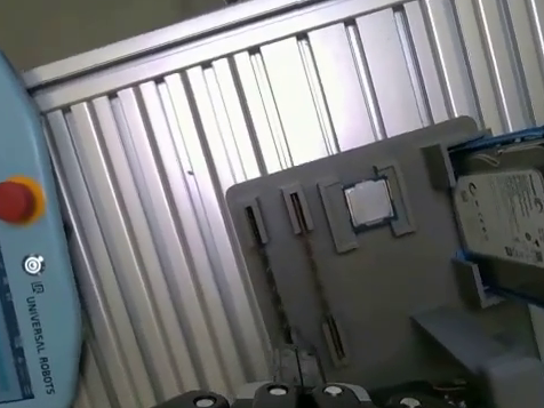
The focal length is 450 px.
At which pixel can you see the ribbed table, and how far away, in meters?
[182,160], 0.369 meters

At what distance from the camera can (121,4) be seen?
1.16 metres

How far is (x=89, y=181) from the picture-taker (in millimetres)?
371

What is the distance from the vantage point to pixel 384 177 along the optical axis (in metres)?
0.35

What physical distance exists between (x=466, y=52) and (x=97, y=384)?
41.0 centimetres

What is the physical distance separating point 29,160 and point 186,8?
95.2 centimetres

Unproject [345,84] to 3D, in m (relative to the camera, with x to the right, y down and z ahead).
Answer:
(0.058, -0.095, 0.367)

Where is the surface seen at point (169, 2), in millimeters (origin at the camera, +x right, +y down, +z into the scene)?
(-259, -506, 1165)

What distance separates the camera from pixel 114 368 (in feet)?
1.23

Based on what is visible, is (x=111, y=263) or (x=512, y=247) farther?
(x=111, y=263)

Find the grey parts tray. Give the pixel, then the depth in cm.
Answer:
(400, 276), 36.4 cm

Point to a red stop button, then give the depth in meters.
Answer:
(16, 199), 0.316 meters

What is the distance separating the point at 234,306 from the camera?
37.3 cm

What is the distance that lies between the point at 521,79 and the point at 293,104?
0.604 feet

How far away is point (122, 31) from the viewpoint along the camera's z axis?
116.5cm

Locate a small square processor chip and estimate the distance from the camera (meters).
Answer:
(367, 201), 0.352 meters

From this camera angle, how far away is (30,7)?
1.16 m

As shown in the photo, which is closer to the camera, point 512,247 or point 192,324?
point 512,247

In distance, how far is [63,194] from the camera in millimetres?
367

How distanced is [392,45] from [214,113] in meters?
0.15
